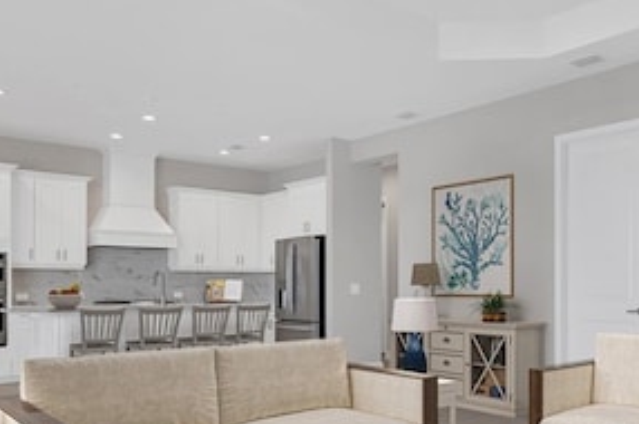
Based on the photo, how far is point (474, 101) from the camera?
6.14 meters

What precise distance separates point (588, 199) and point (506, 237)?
0.84m

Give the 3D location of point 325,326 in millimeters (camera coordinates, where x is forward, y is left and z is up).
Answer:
(8050, -93, -1440)

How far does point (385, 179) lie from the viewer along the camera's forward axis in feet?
33.0

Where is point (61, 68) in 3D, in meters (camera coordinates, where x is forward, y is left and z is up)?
(5.61, 1.99, 1.09)

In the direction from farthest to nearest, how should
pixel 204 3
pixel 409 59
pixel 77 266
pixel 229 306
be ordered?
pixel 77 266 → pixel 229 306 → pixel 409 59 → pixel 204 3

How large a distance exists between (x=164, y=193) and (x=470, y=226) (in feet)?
15.2

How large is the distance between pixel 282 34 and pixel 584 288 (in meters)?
3.04

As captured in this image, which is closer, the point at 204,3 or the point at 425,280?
the point at 204,3

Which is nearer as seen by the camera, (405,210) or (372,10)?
(372,10)

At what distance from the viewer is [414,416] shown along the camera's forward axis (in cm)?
307

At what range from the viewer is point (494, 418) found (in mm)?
5007

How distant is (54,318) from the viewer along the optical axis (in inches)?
268

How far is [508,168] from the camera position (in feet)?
19.2

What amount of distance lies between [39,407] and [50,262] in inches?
231

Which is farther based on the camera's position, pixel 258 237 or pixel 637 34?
pixel 258 237

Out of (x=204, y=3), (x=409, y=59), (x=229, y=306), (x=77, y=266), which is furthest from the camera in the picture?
(x=77, y=266)

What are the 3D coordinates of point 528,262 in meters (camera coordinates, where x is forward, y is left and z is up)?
(5.58, -1.83, -0.45)

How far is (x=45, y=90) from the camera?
20.4 feet

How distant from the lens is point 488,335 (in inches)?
217

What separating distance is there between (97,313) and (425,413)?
3.50 meters

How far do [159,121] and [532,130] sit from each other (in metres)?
3.86

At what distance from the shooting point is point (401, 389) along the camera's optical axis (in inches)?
125
